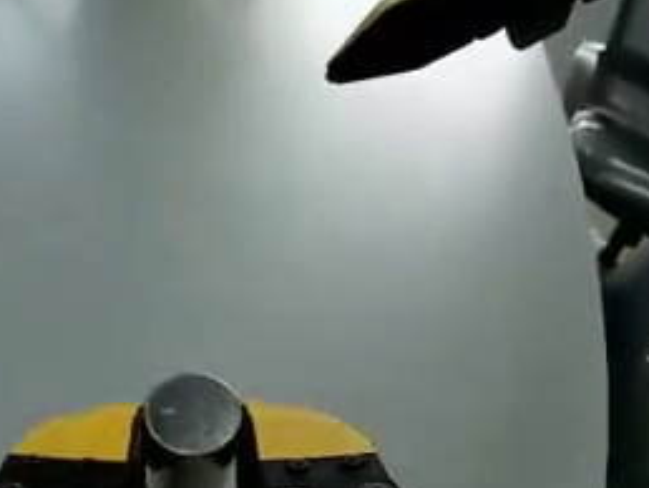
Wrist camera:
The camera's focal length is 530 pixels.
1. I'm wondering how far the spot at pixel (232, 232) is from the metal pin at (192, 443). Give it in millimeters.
154 millimetres
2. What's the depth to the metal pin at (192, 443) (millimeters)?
95 millimetres
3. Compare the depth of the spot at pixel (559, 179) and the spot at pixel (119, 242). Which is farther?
the spot at pixel (559, 179)
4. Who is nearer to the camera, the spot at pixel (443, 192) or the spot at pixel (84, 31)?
the spot at pixel (443, 192)
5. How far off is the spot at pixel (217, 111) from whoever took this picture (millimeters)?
321 millimetres
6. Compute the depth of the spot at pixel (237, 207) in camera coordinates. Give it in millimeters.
256 millimetres
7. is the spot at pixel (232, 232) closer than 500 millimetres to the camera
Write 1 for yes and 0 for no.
1
